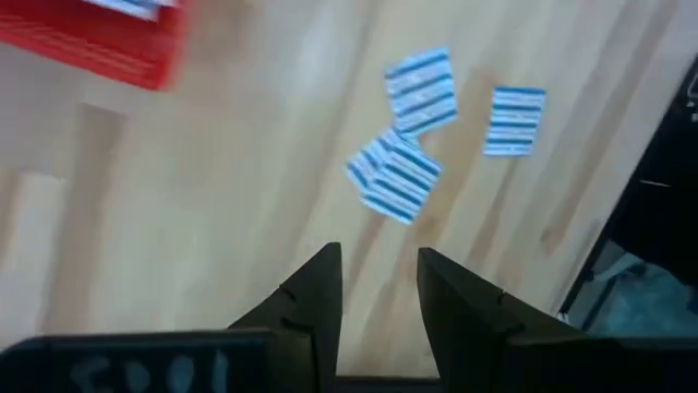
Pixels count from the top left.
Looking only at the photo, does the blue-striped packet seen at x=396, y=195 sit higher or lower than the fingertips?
In the photo, the blue-striped packet seen at x=396, y=195 appears higher than the fingertips.
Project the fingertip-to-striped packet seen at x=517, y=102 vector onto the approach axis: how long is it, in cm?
The striped packet seen at x=517, y=102 is 24.8 cm ahead.
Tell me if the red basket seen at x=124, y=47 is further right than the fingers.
no
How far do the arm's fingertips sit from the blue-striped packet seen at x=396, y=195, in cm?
Close to 21.4 cm.
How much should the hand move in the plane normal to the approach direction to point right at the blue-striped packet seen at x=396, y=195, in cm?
Shift 2.9 cm to the right and 5.1 cm down.
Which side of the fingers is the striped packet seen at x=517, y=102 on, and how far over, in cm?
Something like 14.6 cm to the right.
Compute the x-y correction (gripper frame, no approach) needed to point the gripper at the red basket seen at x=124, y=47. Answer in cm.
The sideways and vertical offset from the gripper's axis to the red basket seen at x=124, y=47 is 14.7 cm to the left and 7.0 cm up.
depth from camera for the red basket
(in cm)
The red basket sits about 21.0 cm away.
